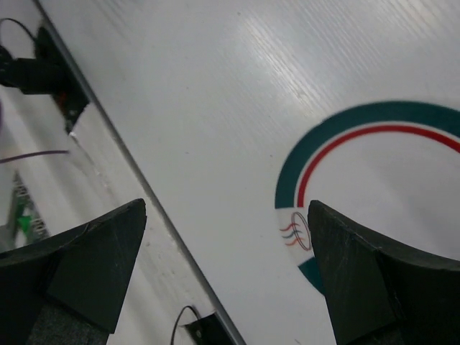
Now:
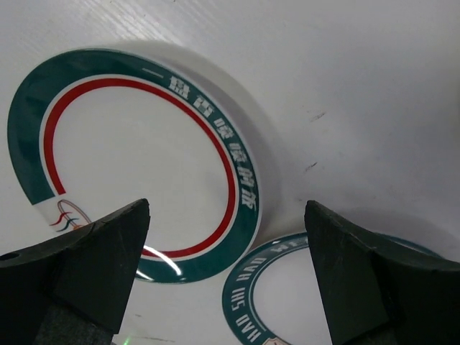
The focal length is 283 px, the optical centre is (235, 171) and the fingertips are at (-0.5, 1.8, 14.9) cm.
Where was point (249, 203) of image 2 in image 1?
out of view
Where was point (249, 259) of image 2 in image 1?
out of view
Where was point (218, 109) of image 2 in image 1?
out of view
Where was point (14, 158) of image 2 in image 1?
[281, 176]
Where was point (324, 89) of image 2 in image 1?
out of view
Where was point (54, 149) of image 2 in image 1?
[311, 176]
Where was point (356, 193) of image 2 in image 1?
out of view
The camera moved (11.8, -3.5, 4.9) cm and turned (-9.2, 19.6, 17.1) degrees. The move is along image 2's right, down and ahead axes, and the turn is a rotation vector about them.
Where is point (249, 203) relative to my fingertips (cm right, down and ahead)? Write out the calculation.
Same point in image 1: out of view, so can't triangulate
Estimated depth ≈ 19.7 cm
Right of the camera = (x - centre x) * depth / focal length = (249 - 235) * 19.7 / 283 = 1.0 cm
Down from the camera = (y - centre y) * depth / focal length = (203 - 171) * 19.7 / 283 = 2.2 cm
From the fingertips = (right, down, depth) - fingertips = (1.0, 2.2, 19.7) - (-0.5, 1.8, 14.9) = (1.5, 0.4, 4.8) cm
If I closed now, would that point be between the fingertips? no
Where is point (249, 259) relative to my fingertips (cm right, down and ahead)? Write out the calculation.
Same point in image 1: out of view, so can't triangulate
Estimated depth ≈ 22.1 cm
Right of the camera = (x - centre x) * depth / focal length = (249 - 235) * 22.1 / 283 = 1.1 cm
Down from the camera = (y - centre y) * depth / focal length = (259 - 171) * 22.1 / 283 = 6.9 cm
From the fingertips = (right, down, depth) - fingertips = (1.1, 6.9, 22.1) - (-0.5, 1.8, 14.9) = (1.6, 5.1, 7.2) cm
If I closed now, would that point be between the fingertips? no
